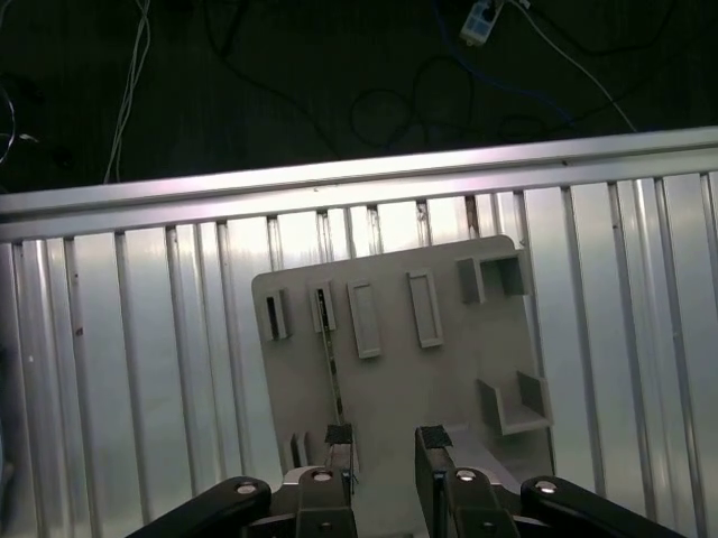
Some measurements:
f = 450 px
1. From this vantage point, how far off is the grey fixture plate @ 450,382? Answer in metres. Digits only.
0.345
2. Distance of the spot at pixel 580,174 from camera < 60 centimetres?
yes
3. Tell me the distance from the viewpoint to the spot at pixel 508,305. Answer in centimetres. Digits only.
35.0
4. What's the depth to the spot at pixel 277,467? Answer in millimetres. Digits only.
342
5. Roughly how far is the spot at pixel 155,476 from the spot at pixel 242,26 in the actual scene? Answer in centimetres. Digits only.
120.6
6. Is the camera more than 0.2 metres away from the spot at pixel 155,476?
yes
